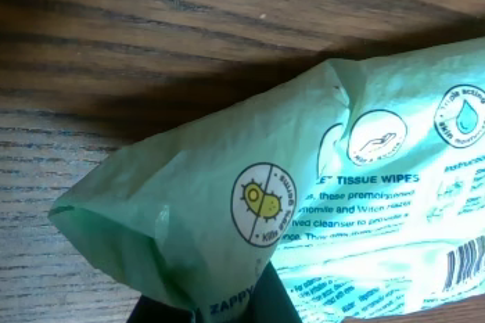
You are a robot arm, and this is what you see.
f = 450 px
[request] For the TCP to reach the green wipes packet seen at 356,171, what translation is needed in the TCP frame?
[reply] 2.9 cm to the right, 2.3 cm up, 0.3 cm forward
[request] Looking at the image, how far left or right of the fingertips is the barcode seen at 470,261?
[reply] 6.5 cm to the right
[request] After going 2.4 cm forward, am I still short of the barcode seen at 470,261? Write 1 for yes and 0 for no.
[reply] 0
